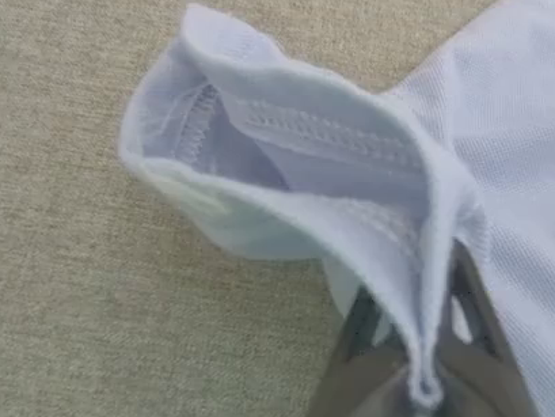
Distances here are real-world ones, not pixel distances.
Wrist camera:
* **the point at (160, 34) → the point at (26, 363) length:** 4.0 inches
* **camera depth of the point at (239, 347):** 6.8 inches
* **distance from camera to the point at (381, 48):** 8.4 inches
* **camera depth of the point at (531, 296):** 6.5 inches
* **Euclidean the point at (304, 281)–the point at (152, 232):** 1.7 inches
* **the point at (304, 281) distance from viewpoint:** 7.0 inches
* **distance from camera to the point at (160, 34):** 8.3 inches
